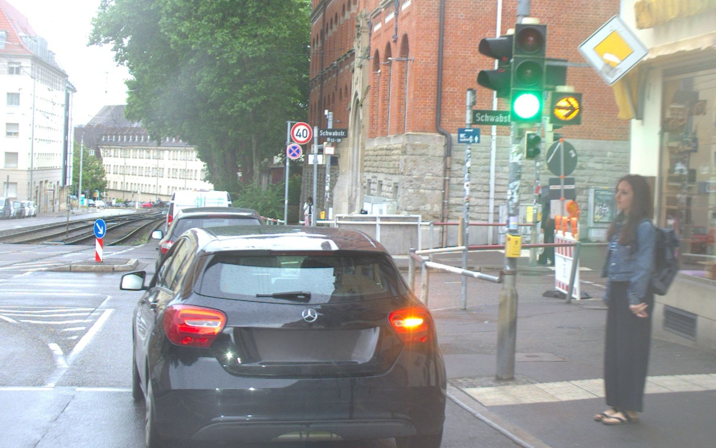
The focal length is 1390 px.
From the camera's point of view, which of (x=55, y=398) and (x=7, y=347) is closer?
(x=55, y=398)

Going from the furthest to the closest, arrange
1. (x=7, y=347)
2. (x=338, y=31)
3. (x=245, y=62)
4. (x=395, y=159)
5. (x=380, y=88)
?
(x=338, y=31) → (x=245, y=62) → (x=380, y=88) → (x=395, y=159) → (x=7, y=347)

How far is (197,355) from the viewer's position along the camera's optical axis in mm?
7502

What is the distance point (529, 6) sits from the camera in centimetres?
3792

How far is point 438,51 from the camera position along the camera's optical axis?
3776 cm

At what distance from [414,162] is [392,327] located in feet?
101

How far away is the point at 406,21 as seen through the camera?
139 ft

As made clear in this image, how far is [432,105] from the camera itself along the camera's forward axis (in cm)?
3784

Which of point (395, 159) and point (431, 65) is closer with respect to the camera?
point (431, 65)

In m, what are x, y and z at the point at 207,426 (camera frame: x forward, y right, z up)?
(7.39, -0.80, -1.07)

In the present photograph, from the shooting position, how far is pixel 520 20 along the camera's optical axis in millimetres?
37911

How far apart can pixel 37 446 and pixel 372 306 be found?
2.61 metres

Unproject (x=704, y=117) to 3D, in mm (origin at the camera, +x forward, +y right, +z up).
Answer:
(15283, 3804, 1162)

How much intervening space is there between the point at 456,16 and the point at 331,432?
102 feet

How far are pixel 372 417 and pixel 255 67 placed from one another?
2186 inches

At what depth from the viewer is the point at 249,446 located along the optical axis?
7417 mm

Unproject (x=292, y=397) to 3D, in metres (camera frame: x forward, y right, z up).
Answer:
(7.52, -0.36, -0.93)

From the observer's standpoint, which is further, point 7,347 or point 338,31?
point 338,31

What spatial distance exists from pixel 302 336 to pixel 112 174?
22.9 meters

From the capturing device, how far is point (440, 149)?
37.8m

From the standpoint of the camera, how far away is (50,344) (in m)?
15.1

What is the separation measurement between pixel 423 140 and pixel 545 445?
95.1 ft

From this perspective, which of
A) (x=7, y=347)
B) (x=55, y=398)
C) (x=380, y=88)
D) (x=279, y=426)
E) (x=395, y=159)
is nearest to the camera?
(x=279, y=426)
